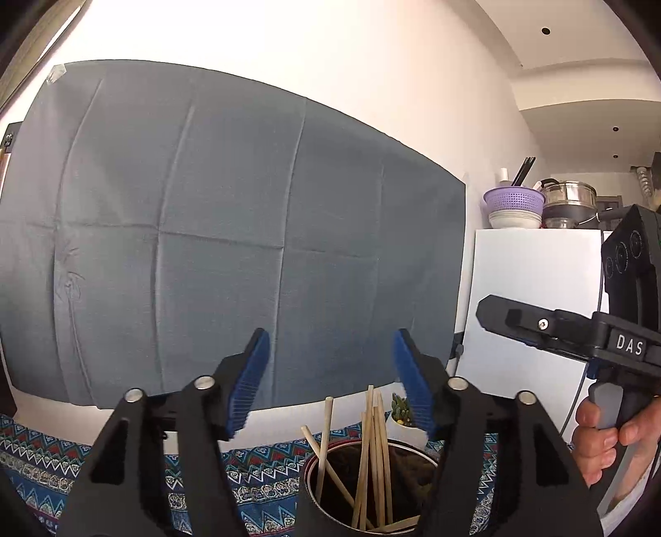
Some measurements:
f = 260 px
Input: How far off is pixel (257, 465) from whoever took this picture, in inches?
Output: Looks like 10.7 in.
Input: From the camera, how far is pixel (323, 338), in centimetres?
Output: Close to 47.2 cm.
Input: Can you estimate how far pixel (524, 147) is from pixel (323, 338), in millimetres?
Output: About 1795 mm apart.
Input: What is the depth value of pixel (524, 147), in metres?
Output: 1.216 m or so.
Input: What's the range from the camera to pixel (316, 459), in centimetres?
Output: I'd say 14.2 cm.
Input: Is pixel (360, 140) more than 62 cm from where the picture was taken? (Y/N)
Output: N
